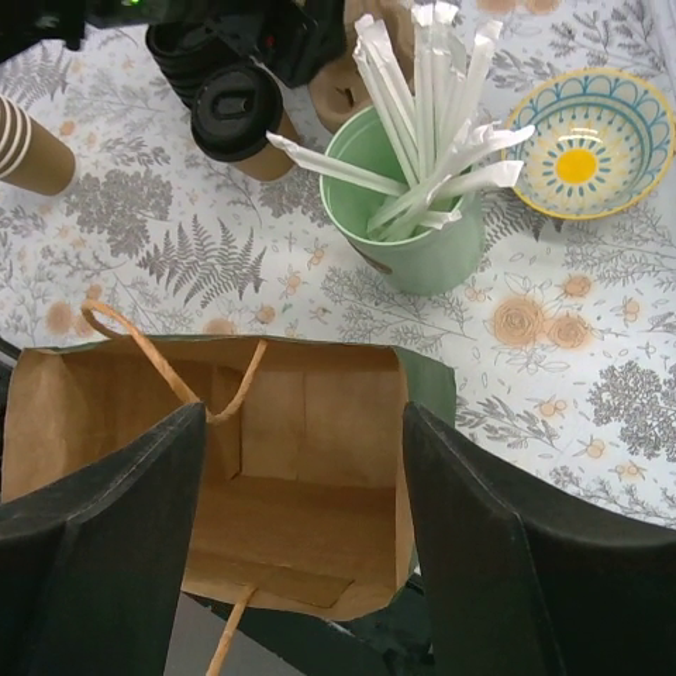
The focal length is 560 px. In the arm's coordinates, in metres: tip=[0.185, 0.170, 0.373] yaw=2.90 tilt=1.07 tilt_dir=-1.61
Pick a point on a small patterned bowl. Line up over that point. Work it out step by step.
Small patterned bowl: at (599, 148)
Where the gripper would land: (450, 428)
Offset right in the picture ~ 0.133 m
Offset up in the picture ~ 0.232 m
Picture right, in the arm's axes = (cos(yaw), sin(yaw)) = (cos(2.90), sin(2.90)) = (-0.971, 0.239)
Picture up, in the arm's axes = (-sin(yaw), cos(yaw)) = (-0.239, -0.971)
Move = offset right * picture right + offset up * picture up = 0.133 * (-0.971, 0.239) + 0.232 * (-0.239, -0.971) = (-0.185, -0.193) m
Goal = tip + move = (0.185, 0.170) + (-0.185, -0.193) = (0.000, -0.023) m
Length of the move = sqrt((-0.185)**2 + (-0.193)**2) = 0.267 m
Lined up already (within 0.02 m)? 0.267 >= 0.02, so no
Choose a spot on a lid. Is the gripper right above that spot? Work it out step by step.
Lid: at (237, 109)
Where the gripper would land: (450, 428)
Offset right in the picture ~ -0.157 m
Offset up in the picture ~ 0.273 m
Picture right, in the arm's axes = (cos(yaw), sin(yaw)) = (cos(2.90), sin(2.90)) = (-0.971, 0.239)
Picture up, in the arm's axes = (-sin(yaw), cos(yaw)) = (-0.239, -0.971)
Move = offset right * picture right + offset up * picture up = -0.157 * (-0.971, 0.239) + 0.273 * (-0.239, -0.971) = (0.087, -0.303) m
Goal = tip + move = (0.185, 0.170) + (0.087, -0.303) = (0.272, -0.133) m
Length of the move = sqrt(0.087**2 + (-0.303)**2) = 0.315 m
Lined up (within 0.02 m)? 0.315 >= 0.02, so no
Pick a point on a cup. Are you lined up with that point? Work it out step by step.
Cup: at (434, 261)
Where the gripper would land: (450, 428)
Offset right in the picture ~ 0.004 m
Offset up in the picture ~ 0.121 m
Picture right, in the arm's axes = (cos(yaw), sin(yaw)) = (cos(2.90), sin(2.90)) = (-0.971, 0.239)
Picture up, in the arm's axes = (-sin(yaw), cos(yaw)) = (-0.239, -0.971)
Move = offset right * picture right + offset up * picture up = 0.004 * (-0.971, 0.239) + 0.121 * (-0.239, -0.971) = (-0.033, -0.117) m
Goal = tip + move = (0.185, 0.170) + (-0.033, -0.117) = (0.152, 0.053) m
Length of the move = sqrt((-0.033)**2 + (-0.117)**2) = 0.122 m
Lined up (within 0.02 m)? 0.122 >= 0.02, so no
